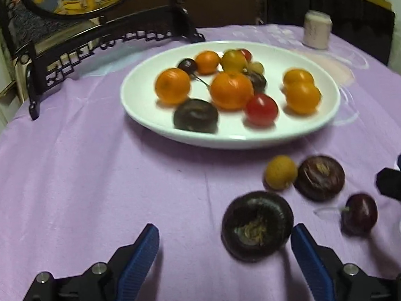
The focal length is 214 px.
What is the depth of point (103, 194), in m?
0.16
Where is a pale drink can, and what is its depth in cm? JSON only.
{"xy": [317, 30], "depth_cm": 37.0}
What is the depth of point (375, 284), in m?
0.06
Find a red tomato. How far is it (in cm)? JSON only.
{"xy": [260, 108], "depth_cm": 18.2}
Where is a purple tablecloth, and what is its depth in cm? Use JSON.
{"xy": [84, 192], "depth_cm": 15.9}
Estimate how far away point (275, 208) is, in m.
0.12
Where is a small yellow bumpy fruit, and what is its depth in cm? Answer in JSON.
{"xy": [281, 172], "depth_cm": 15.1}
